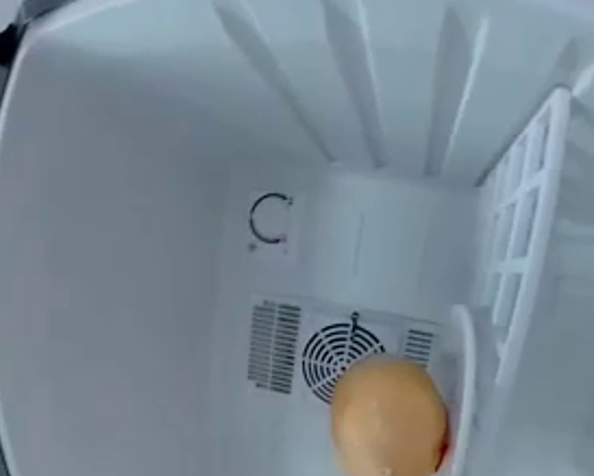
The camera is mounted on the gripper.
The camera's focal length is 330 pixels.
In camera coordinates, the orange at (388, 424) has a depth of 12.5 cm.
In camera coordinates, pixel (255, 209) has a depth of 32.8 cm.
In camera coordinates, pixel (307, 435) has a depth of 28.9 cm.
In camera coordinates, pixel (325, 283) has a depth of 29.9 cm.
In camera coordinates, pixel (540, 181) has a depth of 10.7 cm.
